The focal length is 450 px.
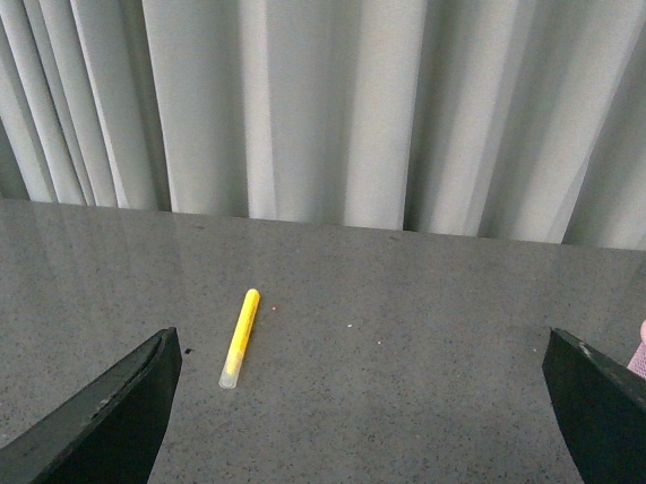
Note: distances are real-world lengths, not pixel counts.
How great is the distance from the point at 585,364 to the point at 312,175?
596 mm

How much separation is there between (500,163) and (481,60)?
6.06 inches

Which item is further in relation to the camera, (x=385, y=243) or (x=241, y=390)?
(x=385, y=243)

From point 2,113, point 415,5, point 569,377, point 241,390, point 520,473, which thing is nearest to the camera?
point 569,377

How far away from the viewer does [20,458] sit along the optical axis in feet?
0.200

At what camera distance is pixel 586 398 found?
8.6 centimetres

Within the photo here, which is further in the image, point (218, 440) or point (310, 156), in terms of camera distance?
point (310, 156)

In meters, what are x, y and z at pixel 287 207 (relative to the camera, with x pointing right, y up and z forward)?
(-0.053, 0.051, 0.678)

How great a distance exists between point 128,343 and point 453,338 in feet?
1.089

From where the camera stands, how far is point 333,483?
12.91 inches

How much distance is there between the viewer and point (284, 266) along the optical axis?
579 mm

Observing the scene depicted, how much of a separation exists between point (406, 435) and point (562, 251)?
425 mm

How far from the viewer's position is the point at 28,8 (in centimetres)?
54.6

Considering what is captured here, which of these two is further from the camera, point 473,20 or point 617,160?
point 617,160

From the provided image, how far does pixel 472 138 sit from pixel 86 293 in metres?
0.514

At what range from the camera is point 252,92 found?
59.2 cm

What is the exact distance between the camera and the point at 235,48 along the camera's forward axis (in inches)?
23.16

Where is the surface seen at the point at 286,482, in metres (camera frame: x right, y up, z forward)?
(-0.027, -0.177, 0.327)

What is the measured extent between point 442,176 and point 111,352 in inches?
18.61

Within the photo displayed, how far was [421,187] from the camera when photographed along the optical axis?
67.9 centimetres

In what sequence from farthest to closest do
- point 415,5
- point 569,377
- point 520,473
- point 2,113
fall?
1. point 2,113
2. point 415,5
3. point 520,473
4. point 569,377

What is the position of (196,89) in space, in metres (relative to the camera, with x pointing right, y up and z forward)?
(-0.170, 0.204, 0.606)

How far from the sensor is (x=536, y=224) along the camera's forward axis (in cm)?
66.7
